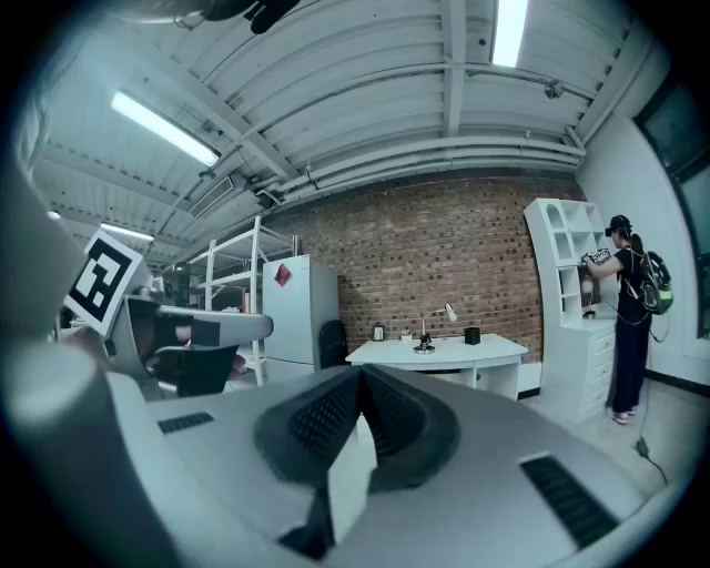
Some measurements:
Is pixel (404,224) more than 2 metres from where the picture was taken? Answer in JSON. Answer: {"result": false}
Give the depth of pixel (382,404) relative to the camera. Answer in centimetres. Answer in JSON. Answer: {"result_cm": 8.6}
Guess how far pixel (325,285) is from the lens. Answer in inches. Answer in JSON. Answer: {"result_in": 58.9}
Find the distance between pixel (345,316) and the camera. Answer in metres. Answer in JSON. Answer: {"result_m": 1.767}
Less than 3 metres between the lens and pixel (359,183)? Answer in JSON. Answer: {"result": true}
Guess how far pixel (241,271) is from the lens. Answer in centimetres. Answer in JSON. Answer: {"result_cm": 237.8}
